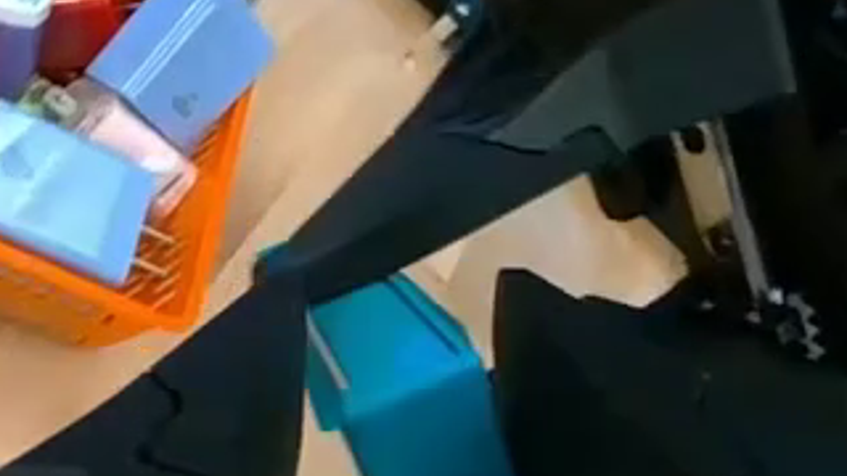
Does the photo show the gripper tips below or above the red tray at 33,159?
Below.
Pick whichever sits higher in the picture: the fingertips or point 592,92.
Point 592,92.
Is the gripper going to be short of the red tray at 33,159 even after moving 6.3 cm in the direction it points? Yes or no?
Yes.
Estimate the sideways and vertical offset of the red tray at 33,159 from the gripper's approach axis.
3.8 in to the left and 1.3 in down.
